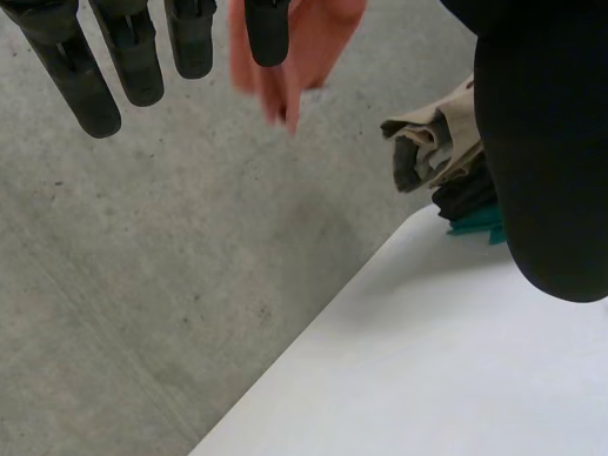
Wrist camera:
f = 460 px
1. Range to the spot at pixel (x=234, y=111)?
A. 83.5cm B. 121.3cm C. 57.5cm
A
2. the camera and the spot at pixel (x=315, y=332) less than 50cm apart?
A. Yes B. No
B
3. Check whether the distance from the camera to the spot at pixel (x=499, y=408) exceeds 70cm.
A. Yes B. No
B
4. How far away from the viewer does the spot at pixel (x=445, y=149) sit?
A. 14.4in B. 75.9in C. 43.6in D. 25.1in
D
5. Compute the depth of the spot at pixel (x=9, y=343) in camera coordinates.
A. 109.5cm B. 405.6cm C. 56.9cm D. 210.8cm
C
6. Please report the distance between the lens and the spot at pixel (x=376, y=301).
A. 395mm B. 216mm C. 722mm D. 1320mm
C
